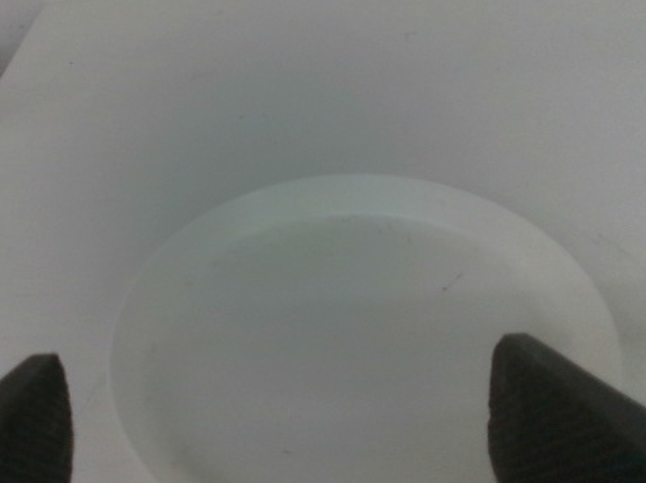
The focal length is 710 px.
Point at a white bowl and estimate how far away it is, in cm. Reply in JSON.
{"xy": [363, 341], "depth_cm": 27.8}
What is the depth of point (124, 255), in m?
0.34
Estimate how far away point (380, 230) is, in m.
0.33
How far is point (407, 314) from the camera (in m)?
0.29
